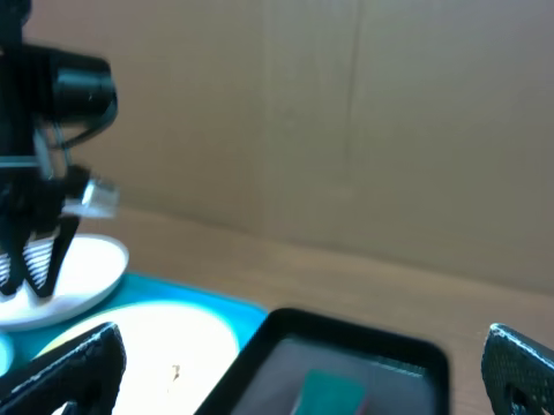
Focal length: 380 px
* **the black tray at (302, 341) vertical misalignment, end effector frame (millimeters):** down 238
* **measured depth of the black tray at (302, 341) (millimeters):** 415
